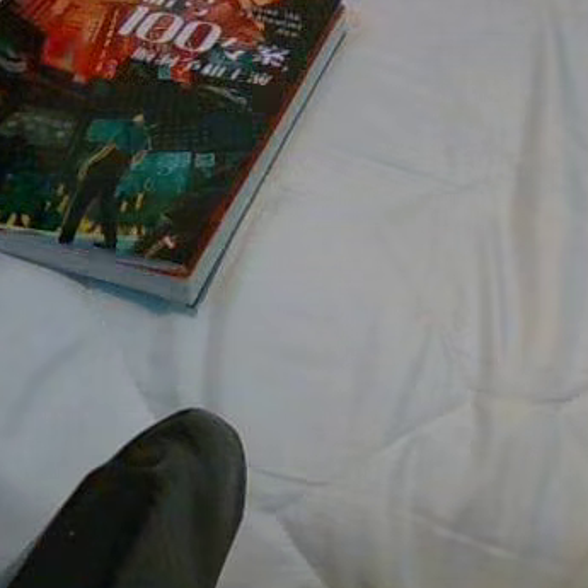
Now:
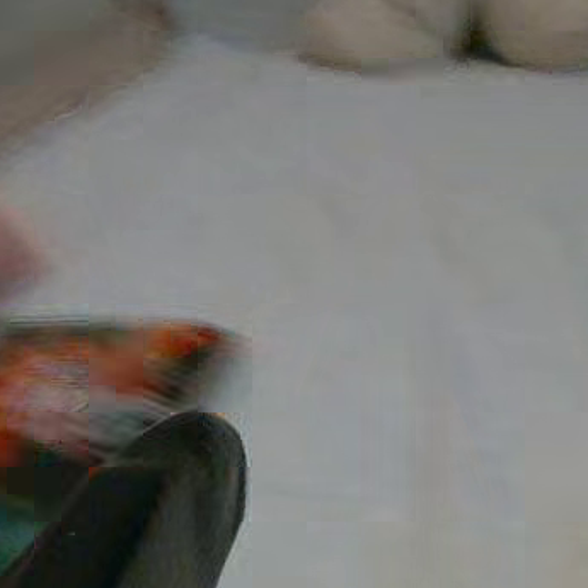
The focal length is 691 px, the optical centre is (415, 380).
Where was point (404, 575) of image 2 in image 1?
[504, 262]
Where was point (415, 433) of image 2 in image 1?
[519, 137]
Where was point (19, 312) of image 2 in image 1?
out of view
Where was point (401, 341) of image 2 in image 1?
[508, 42]
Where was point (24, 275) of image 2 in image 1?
out of view
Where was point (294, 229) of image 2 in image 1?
out of view
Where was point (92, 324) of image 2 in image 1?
out of view
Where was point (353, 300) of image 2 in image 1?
out of view
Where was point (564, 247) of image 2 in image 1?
out of view
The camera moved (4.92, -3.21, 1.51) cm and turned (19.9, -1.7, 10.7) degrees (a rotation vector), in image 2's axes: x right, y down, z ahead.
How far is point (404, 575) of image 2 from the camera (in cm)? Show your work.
Match in image 1: (504, 262)
Lens distortion: small
Without the rotation = (504, 262) rotated by (-19.9, 1.7, -10.7) degrees = (524, 486)
Parallax in x = 524 - 404 = 120 px
Pixels from centre = 524 - 415 = 109 px
Depth = (focal length × move right - pixels from centre × move ahead) / parallax = (691 × 4.92 - 109 × 1.51) / 120 = (3399.72 - 164.59) / 120 = 3235.13 / 120 = 27.0 cm
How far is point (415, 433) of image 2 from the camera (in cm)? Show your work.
Match in image 1: (519, 137)
Lens distortion: small
Without the rotation = (519, 137) rotated by (-19.9, 1.7, -10.7) degrees = (511, 369)
Parallax in x = 511 - 415 = 96 px
Pixels from centre = 511 - 415 = 96 px
Depth = (focal length × move right - pixels from centre × move ahead) / parallax = (691 × 4.92 - 96 × 1.51) / 96 = (3399.72 - 144.96) / 96 = 3254.76 / 96 = 33.9 cm
